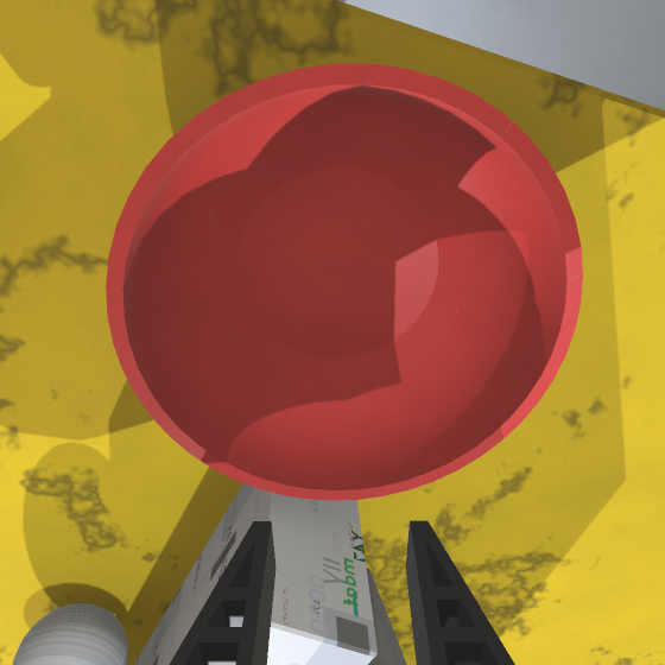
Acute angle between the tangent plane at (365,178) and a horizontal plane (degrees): 0
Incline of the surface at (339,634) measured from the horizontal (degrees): 89
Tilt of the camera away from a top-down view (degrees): 27
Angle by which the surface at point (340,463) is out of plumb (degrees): 12
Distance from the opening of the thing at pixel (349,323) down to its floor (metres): 0.038
